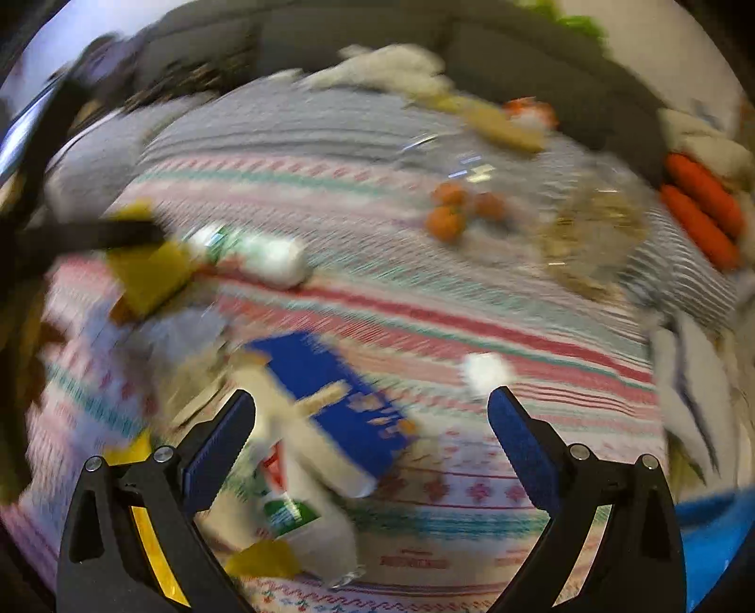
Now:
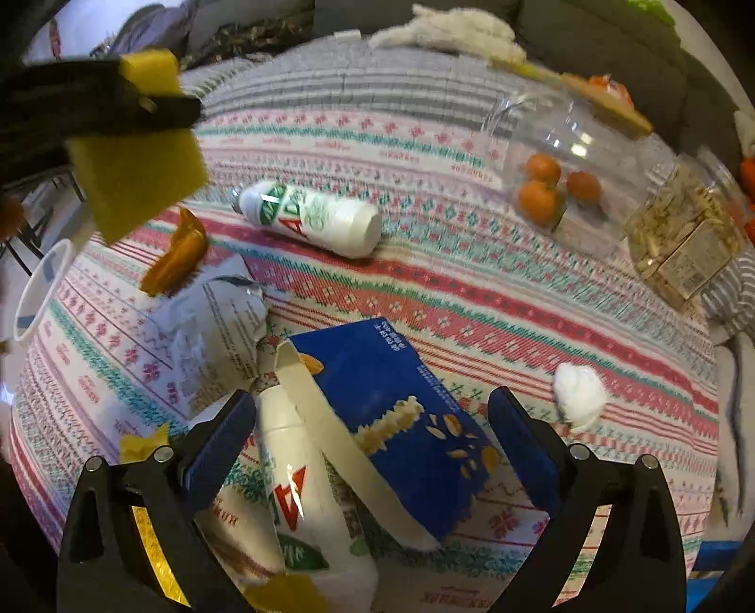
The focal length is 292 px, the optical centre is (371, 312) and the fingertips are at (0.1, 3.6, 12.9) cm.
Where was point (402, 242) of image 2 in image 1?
[326, 270]
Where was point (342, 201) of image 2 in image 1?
[274, 241]
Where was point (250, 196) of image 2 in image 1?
[197, 240]
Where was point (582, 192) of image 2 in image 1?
[488, 211]
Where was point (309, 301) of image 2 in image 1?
[253, 323]
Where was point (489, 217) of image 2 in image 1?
[402, 242]
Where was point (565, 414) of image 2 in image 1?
[476, 395]
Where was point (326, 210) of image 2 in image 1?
[260, 250]
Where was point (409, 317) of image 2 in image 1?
[335, 329]
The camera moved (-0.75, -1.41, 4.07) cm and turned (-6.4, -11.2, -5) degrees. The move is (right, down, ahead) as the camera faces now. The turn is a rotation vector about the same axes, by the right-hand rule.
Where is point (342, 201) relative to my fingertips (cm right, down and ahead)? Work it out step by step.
Match in image 1: (274, 241)
Lens distortion: small
Without the rotation = (274, 241) rotated by (6.4, 11.2, 5) degrees = (340, 203)
Shift in x = 340 − 342 = -2 px, too small to triangulate
Estimated depth ≈ 17.0 cm
Right of the camera ≈ -1.8 cm
Down from the camera ≈ -6.8 cm
Offset = (right, down, depth) − fingertips = (-1.8, -6.8, 17.0) − (0.1, 3.6, 12.9) = (-1.9, -10.4, 4.1) cm
Would closing now pinch that exact spot? no
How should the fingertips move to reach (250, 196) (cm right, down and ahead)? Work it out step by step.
Match in image 1: (197, 240)
Lens distortion: too large to triangulate
Estimated depth ≈ 18.4 cm
Right of the camera ≈ -8.7 cm
Down from the camera ≈ -8.3 cm
Offset = (right, down, depth) − fingertips = (-8.7, -8.3, 18.4) − (0.1, 3.6, 12.9) = (-8.8, -11.9, 5.5) cm
Would closing now pinch that exact spot? no
